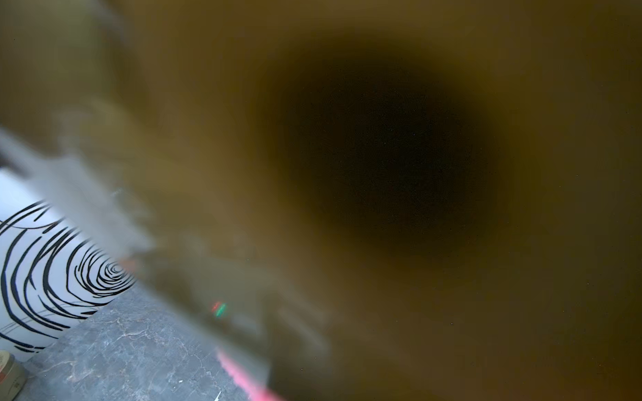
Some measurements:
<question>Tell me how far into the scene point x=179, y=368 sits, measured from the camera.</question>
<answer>29.7 cm</answer>
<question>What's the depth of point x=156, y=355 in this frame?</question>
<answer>31.8 cm</answer>
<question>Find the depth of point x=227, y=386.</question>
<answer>26.7 cm</answer>
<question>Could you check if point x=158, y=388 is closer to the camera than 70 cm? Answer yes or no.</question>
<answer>yes</answer>
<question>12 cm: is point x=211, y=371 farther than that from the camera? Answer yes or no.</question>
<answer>yes</answer>
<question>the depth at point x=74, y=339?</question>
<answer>36.9 cm</answer>
